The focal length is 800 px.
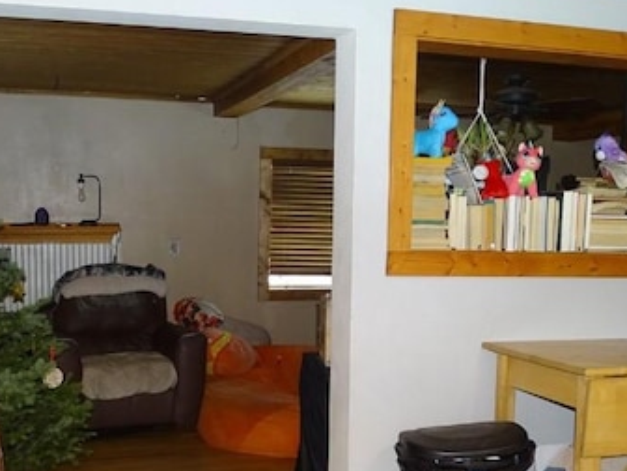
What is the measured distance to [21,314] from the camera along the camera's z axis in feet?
12.3

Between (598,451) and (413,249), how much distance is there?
3.20ft

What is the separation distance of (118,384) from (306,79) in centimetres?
223

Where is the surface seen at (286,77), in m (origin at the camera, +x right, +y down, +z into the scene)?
(-0.16, -0.92, 4.79)

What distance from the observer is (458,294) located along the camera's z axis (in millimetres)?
3140

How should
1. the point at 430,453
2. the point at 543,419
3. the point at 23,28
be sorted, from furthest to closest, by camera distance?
the point at 23,28 → the point at 543,419 → the point at 430,453

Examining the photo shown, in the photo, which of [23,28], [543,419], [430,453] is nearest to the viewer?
[430,453]

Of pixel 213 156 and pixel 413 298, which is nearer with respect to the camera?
pixel 413 298

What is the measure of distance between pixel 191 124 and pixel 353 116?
387 cm

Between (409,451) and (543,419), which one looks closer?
(409,451)

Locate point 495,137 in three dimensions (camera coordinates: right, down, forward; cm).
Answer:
(75, -40, 340)

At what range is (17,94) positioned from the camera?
6223 millimetres

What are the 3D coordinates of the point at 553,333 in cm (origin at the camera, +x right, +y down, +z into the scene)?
(97, 40, 328)

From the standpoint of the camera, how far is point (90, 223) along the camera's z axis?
20.6 feet

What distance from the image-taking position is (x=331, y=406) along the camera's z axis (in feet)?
10.5

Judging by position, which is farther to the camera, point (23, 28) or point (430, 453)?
point (23, 28)

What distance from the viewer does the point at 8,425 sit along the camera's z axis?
3566 mm

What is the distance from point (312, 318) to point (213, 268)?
1017mm

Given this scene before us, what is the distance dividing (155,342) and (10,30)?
90.7 inches

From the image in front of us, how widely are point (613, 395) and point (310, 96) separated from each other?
4.08 metres

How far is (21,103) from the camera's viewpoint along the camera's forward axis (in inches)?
246

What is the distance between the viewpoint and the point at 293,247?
22.9ft

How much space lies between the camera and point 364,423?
119 inches
